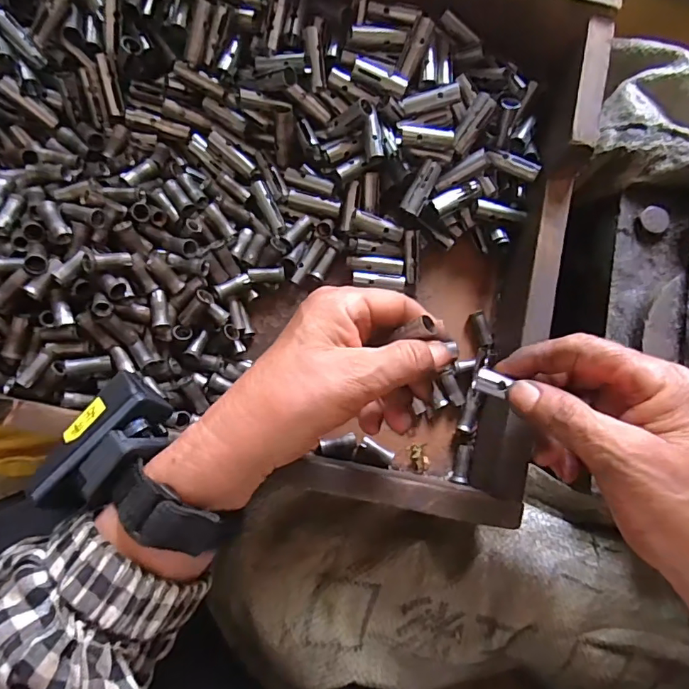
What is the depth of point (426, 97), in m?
0.318
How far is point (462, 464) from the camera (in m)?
0.330
